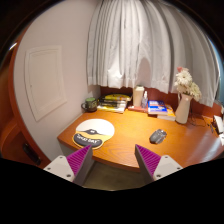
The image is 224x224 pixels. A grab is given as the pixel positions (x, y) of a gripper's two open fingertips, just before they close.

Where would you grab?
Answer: [[151, 133], [164, 142]]

